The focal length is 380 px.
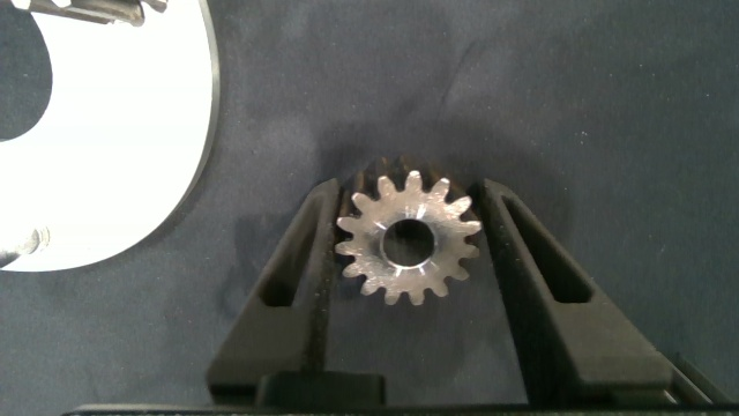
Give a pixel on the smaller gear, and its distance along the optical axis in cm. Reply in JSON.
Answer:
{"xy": [408, 239], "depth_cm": 11.4}

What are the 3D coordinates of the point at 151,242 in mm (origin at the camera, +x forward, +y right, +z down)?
(131, -79, 12)

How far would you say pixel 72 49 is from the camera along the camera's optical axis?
4.05 inches

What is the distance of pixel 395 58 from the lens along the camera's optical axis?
111mm

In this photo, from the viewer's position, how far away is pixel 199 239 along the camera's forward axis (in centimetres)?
13.1

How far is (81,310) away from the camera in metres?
0.141

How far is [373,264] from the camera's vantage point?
0.107m

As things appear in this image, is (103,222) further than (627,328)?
Yes

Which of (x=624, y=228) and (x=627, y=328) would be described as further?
(x=624, y=228)

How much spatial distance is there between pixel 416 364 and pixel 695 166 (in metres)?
0.122

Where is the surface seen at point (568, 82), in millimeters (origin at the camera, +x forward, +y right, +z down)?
(114, 59, -39)

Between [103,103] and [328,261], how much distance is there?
82mm

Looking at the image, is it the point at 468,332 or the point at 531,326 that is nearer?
the point at 531,326

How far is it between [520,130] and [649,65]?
42mm

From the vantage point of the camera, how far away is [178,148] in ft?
0.371

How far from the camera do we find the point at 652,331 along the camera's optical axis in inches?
5.80

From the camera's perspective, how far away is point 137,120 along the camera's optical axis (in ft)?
0.361

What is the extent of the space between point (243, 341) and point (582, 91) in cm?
11.7
